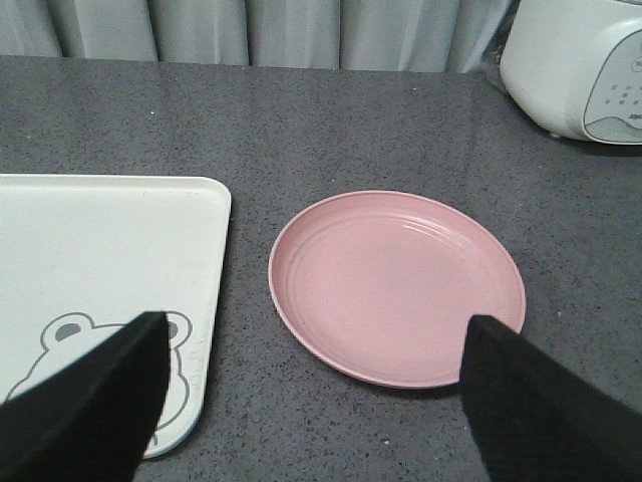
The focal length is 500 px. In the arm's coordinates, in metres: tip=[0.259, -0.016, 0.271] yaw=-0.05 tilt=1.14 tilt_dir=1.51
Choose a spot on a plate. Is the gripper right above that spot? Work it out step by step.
Plate: at (382, 275)
Where the gripper would land: below the picture
Error right in the picture: about 0.062 m
Error up in the picture: about 0.198 m
Picture right, in the arm's axes = (cos(yaw), sin(yaw)) = (cos(-0.05), sin(-0.05)) = (0.999, -0.050)
Picture up, in the arm's axes = (-sin(yaw), cos(yaw)) = (0.050, 0.999)
Move = error right * picture right + error up * picture up = 0.062 * (0.999, -0.050) + 0.198 * (0.050, 0.999) = (0.072, 0.195) m
Goal = tip + move = (0.259, -0.016) + (0.072, 0.195) = (0.331, 0.179) m
Distance to move = sqrt(0.072^2 + 0.195^2) = 0.208 m
Lined up (within 0.02 m)? 0.208 >= 0.02, so no
